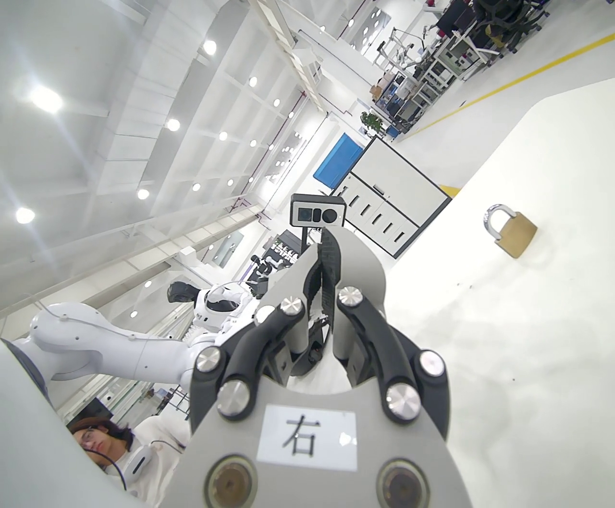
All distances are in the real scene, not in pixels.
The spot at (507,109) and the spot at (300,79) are 519.6 cm apart.
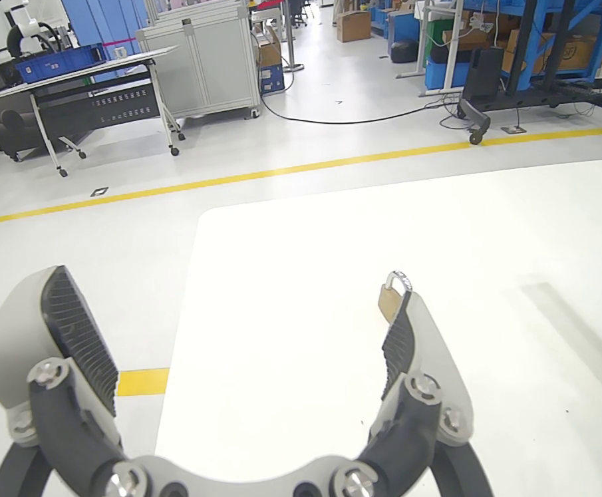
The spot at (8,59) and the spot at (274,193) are 336.7 cm apart.
